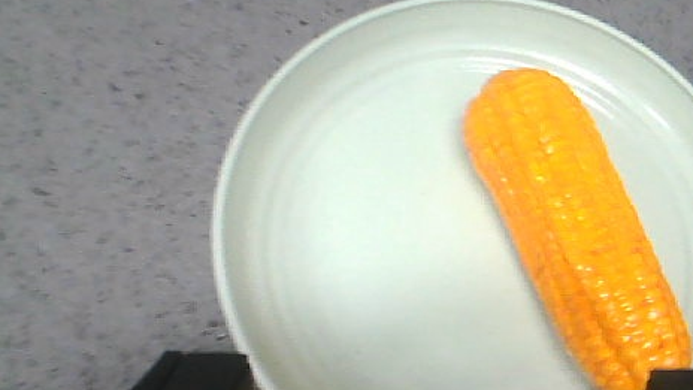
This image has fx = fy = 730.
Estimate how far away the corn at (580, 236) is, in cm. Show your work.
Actual size ≈ 4.4 cm
Opposite edges: (523, 265), (636, 209)
Size in the image = √((636 - 523)² + (265 - 209)²) = 126 px
Depth = focal length · actual size / size in the image = 730 · 4.4 / 126 = 25.5 cm
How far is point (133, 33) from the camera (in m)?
0.302
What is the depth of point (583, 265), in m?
0.246
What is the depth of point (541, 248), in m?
0.256
